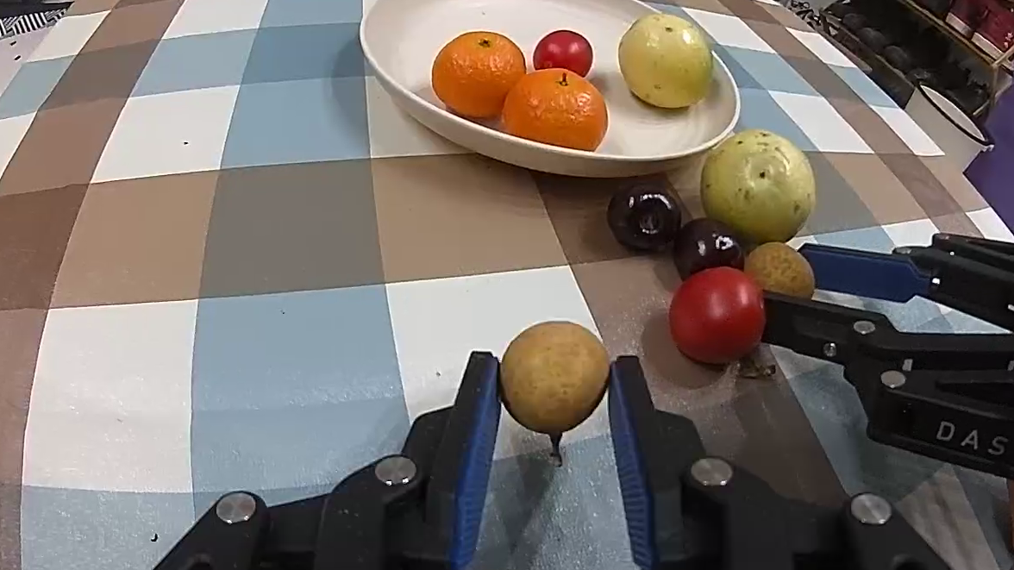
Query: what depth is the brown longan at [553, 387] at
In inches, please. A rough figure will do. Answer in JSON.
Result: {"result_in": 4}
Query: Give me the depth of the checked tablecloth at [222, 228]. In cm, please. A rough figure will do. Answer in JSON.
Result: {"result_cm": 17}
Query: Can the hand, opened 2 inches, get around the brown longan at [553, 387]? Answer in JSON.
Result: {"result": true}
